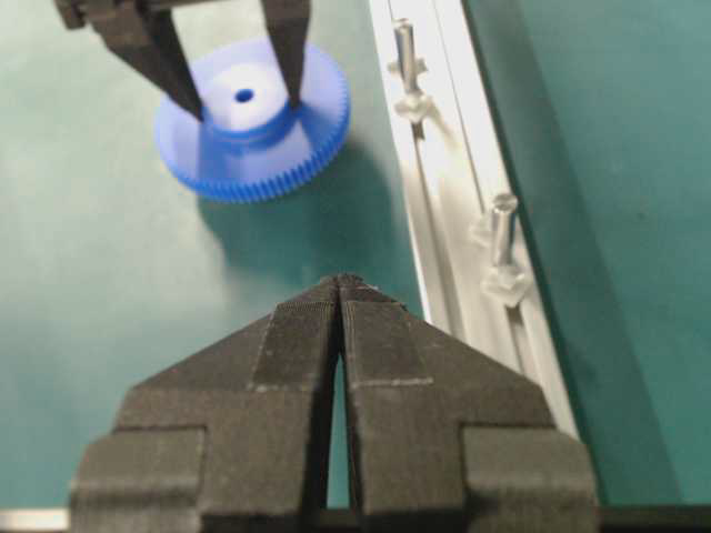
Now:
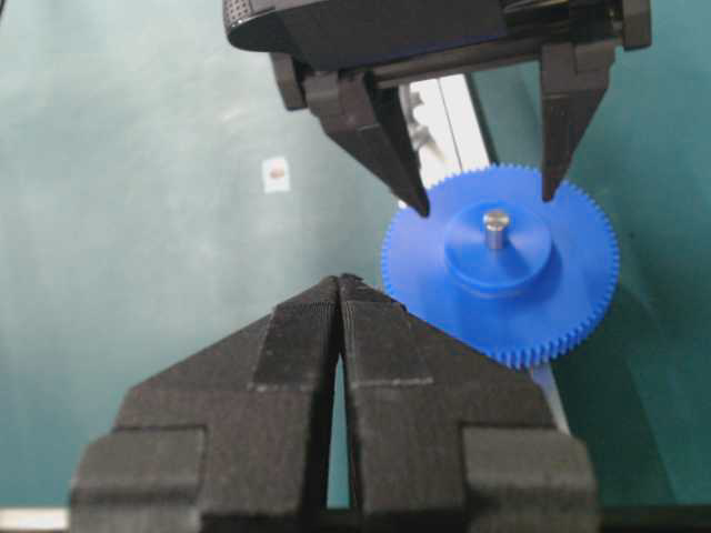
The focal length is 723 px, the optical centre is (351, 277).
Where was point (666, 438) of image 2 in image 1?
[670, 429]
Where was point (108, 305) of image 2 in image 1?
[97, 277]
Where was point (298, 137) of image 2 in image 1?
hidden
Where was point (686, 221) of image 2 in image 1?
[698, 202]
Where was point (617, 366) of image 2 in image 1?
[622, 354]
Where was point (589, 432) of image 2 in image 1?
[592, 421]
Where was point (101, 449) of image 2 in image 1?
on the gripper
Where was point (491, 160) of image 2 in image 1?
[497, 132]
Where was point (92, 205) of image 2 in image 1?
[80, 170]
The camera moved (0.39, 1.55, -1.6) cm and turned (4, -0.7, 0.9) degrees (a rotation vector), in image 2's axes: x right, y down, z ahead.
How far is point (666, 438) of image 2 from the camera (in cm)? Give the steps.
Same point in image 1: (670, 429)
Lens distortion: small
With the camera's turn undone = (670, 429) rotated by (-4, 0.7, -0.9) degrees = (689, 478)
Disparity in y = 478 - 438 = 40 px
Pixels from centre = 478 - 277 = 201 px
Depth = (focal length · move down - pixels from centre · move ahead) / disparity = (723 · 1.55 - 201 · (-1.6)) / 40 = (1120.65 - (-321.6)) / 40 = 1442.25 / 40 = 36.1 cm
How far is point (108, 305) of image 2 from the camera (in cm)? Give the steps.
Same point in image 1: (97, 277)
Lens distortion: small
With the camera's turn undone = (97, 277) rotated by (-4, 0.7, -0.9) degrees = (107, 331)
Disparity in y = 331 - 305 = 26 px
Pixels from centre = 331 - 277 = 54 px
Depth = (focal length · move down - pixels from centre · move ahead) / disparity = (723 · 1.55 - 54 · (-1.6)) / 26 = (1120.65 - (-86.4)) / 26 = 1207.05 / 26 = 46.4 cm
